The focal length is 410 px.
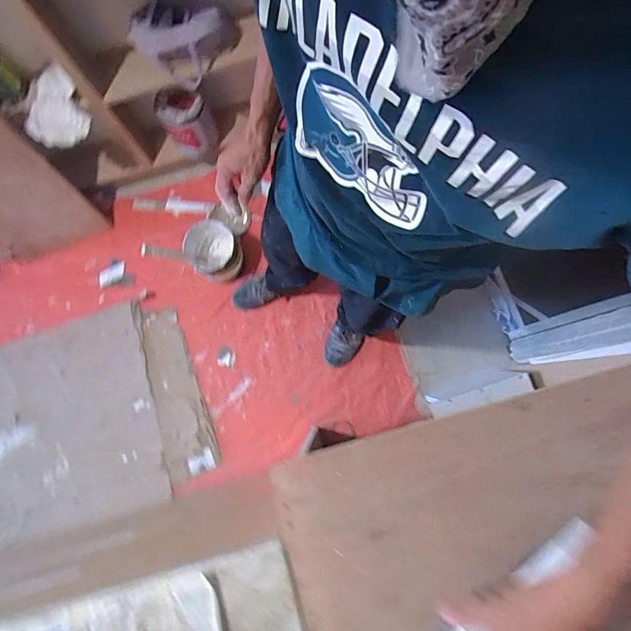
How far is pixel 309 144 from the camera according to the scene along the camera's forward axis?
0.411m

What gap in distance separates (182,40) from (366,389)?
1.179 m

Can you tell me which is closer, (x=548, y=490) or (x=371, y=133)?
(x=371, y=133)

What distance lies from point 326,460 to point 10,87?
1357 mm

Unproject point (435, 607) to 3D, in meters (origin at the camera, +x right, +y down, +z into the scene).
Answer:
(0.128, 0.313, 0.449)

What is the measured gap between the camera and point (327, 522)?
1.626ft

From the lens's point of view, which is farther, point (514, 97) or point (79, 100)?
point (79, 100)

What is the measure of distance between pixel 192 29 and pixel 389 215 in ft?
3.375

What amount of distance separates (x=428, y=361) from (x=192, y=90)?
116.2 centimetres

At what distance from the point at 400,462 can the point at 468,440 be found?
0.087 m

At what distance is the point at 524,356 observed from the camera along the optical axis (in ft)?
4.106

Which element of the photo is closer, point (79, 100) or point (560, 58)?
point (560, 58)

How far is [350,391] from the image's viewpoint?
55.06 inches

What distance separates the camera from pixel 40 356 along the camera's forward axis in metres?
1.456

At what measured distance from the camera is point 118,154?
153.9cm

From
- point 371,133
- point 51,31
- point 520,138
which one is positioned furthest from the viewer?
point 51,31

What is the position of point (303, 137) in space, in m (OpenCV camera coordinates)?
(-0.012, -0.181, 0.408)

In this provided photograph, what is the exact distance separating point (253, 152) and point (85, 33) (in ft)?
2.854

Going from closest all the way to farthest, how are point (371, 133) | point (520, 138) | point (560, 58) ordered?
point (560, 58), point (520, 138), point (371, 133)

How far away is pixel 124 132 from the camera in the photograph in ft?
4.408

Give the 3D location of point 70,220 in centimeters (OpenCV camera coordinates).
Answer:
(-93.1, -36.0, 151.7)

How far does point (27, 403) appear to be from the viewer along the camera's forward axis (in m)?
1.377

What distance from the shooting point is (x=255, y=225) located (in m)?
1.503
